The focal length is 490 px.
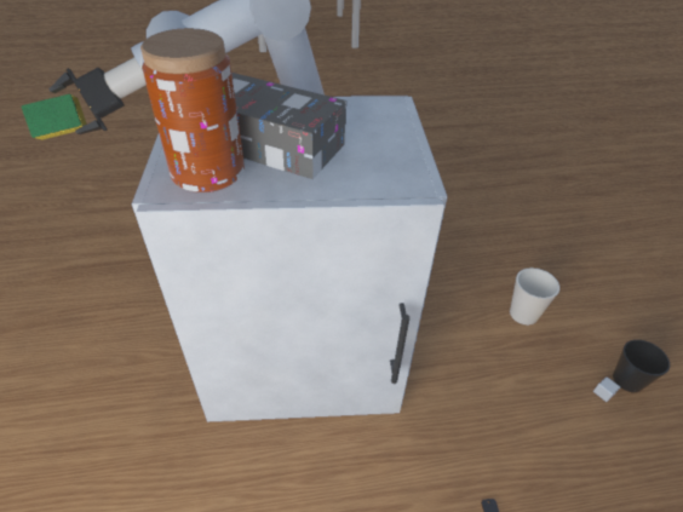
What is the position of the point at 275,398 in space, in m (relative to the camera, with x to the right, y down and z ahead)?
(-0.109, 0.236, 0.810)

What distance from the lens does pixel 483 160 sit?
1.469 meters

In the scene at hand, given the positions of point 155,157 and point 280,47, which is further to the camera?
point 280,47

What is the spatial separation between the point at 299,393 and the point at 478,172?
2.961 feet

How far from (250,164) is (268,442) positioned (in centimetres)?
48.5

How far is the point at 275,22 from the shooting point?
0.864 m

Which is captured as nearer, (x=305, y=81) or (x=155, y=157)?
(x=155, y=157)

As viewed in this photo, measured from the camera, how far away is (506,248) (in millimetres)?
1192

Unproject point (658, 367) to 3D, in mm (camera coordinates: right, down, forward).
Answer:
(575, 202, 897)

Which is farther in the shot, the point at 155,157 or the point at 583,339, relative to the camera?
the point at 583,339

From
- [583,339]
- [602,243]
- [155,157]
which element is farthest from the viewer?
[602,243]

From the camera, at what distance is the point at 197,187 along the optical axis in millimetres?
542

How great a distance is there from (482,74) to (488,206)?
829 mm

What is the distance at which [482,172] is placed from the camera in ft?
4.670

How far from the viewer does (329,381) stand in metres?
0.785

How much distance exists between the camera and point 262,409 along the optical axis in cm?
83.2

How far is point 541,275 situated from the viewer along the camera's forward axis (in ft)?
3.307

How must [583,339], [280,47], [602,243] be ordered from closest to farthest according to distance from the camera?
[280,47] → [583,339] → [602,243]

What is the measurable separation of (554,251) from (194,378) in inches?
34.63

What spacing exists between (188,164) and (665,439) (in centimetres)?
89.3

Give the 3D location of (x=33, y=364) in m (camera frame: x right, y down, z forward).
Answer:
(-0.584, 0.207, 0.924)

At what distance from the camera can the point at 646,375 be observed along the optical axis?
0.860 metres

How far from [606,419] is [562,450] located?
0.113m
